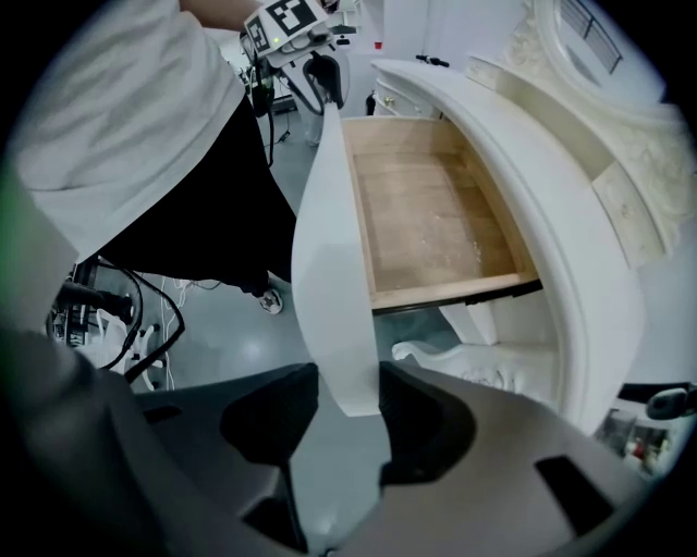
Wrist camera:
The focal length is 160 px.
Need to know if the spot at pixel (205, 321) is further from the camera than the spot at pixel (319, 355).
Yes
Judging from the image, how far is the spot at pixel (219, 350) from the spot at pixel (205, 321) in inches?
Approx. 8.7 inches
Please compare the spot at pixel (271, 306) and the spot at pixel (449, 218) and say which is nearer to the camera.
The spot at pixel (449, 218)
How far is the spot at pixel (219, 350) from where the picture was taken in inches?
Approx. 32.0 inches
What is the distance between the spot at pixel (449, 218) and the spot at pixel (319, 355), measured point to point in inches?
Approx. 10.5 inches
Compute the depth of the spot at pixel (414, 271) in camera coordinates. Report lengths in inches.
Approx. 8.4 inches
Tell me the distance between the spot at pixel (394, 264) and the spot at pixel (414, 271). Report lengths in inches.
Approx. 1.1 inches
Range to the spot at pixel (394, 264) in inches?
Approx. 8.5 inches
